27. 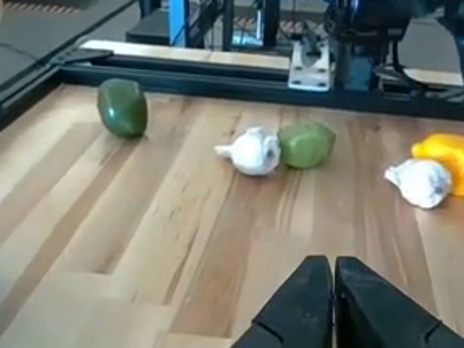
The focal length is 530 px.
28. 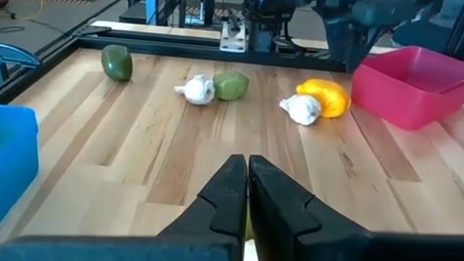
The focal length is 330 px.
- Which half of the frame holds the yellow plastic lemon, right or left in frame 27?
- right
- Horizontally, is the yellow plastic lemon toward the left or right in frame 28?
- right
